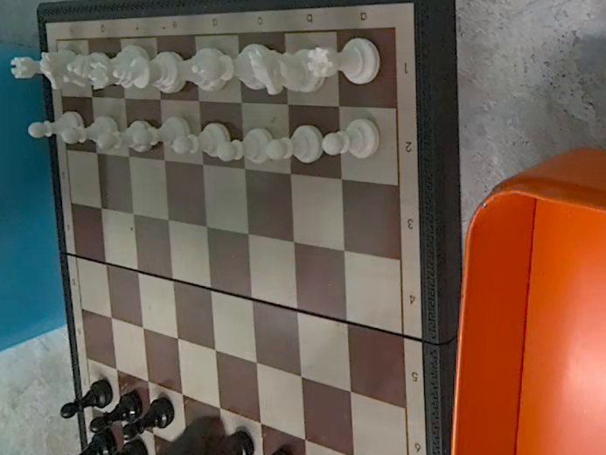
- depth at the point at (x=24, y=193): 46 centimeters
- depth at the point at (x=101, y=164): 41 centimeters
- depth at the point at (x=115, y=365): 44 centimeters
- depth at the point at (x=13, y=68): 39 centimeters
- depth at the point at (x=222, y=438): 11 centimeters
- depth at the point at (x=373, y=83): 25 centimeters
